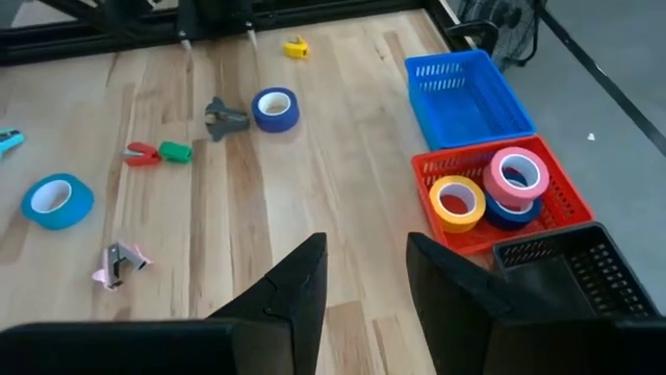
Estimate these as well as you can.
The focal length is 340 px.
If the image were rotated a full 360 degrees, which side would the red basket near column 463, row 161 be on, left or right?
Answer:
right
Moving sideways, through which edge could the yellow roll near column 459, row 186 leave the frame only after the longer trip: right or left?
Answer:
left
